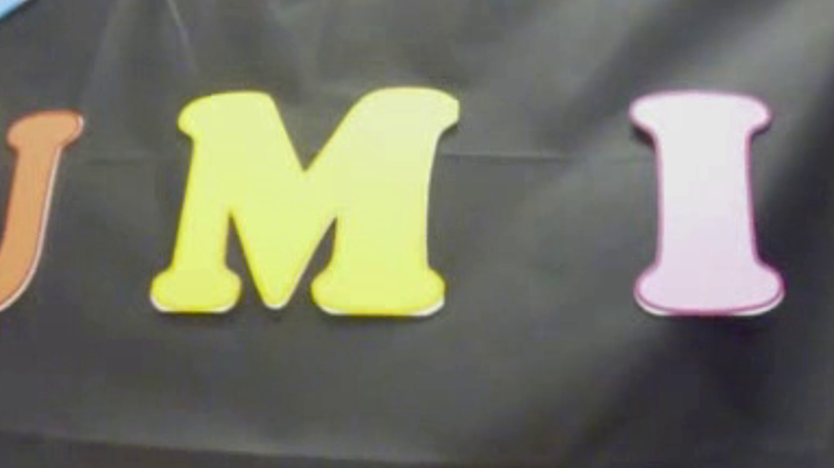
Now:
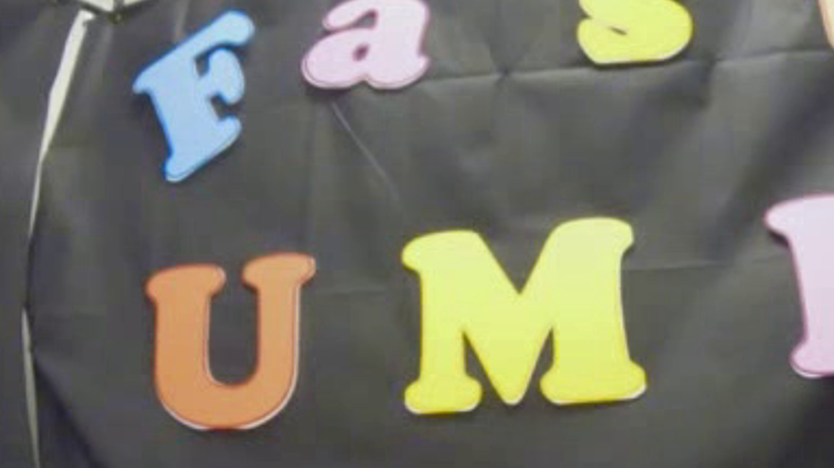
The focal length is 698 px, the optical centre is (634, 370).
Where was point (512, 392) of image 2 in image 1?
[277, 294]
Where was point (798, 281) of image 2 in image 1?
[658, 192]
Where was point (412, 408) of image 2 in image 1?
[158, 304]
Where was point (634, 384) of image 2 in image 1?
[429, 297]
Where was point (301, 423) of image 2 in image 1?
[38, 315]
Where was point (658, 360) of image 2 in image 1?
[464, 270]
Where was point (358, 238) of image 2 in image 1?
[136, 96]
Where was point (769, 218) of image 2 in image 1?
[636, 111]
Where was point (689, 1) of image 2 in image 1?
out of view
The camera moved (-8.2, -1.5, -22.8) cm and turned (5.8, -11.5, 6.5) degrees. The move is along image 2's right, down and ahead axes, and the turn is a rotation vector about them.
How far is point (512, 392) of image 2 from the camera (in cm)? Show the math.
In image 1: (277, 294)
Lens distortion: too large to triangulate
Estimated depth ≈ 100.7 cm
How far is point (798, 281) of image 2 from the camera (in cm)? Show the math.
In image 1: (658, 192)
Lens distortion: too large to triangulate
Estimated depth ≈ 101.5 cm
